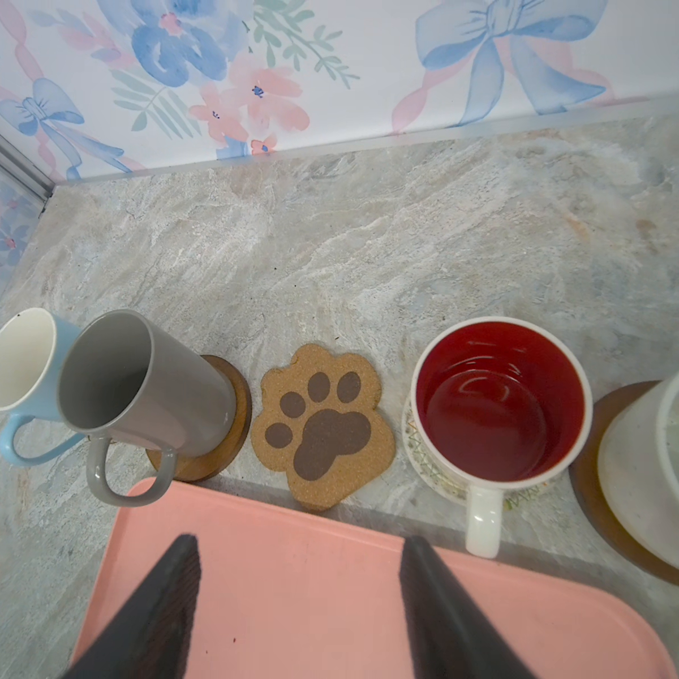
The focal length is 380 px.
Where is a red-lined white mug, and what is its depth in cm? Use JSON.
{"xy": [499, 383], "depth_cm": 26.5}
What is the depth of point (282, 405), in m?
0.327
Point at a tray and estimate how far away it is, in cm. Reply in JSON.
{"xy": [299, 609], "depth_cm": 26.8}
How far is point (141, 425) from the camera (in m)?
0.247
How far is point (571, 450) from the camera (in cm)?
17.9
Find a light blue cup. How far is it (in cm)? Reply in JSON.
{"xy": [35, 338], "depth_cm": 34.8}
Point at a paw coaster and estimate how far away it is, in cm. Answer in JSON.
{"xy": [322, 434], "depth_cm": 30.5}
